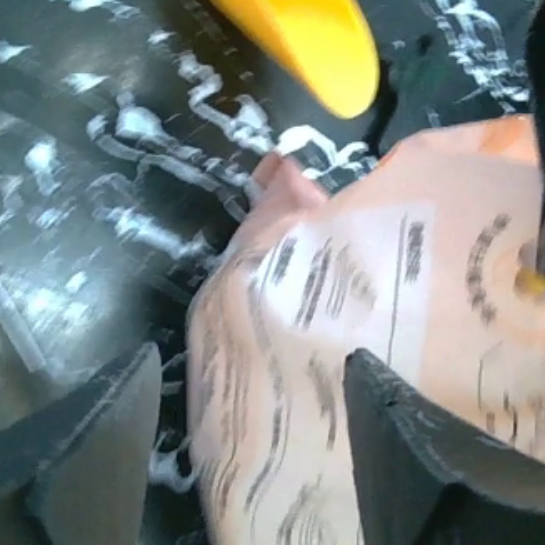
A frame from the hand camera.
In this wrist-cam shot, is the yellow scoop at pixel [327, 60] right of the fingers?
Yes
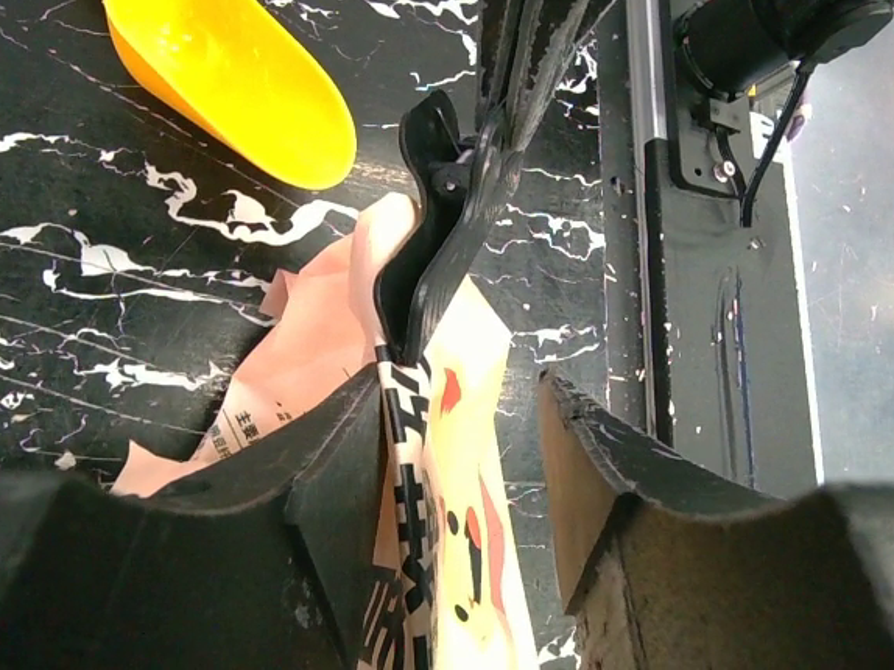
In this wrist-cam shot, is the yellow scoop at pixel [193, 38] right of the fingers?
No
